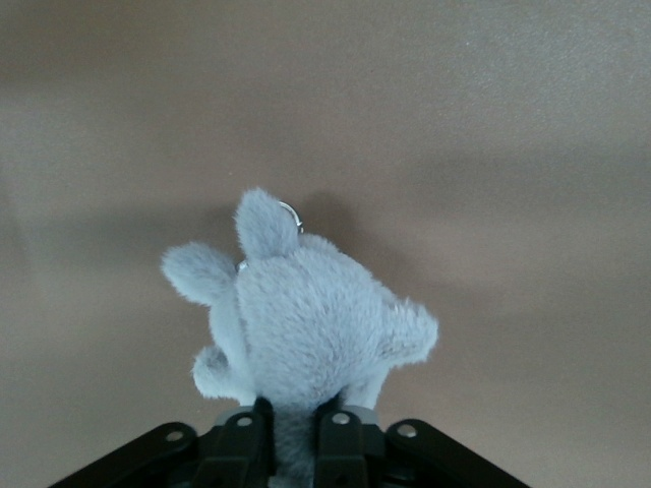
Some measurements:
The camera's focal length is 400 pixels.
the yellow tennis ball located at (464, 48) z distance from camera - no yellow tennis ball in this image
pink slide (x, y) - no pink slide in this image
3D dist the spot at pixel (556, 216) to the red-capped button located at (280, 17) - no red-capped button in this image
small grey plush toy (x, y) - (305, 325)
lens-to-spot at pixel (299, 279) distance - 12.1 centimetres
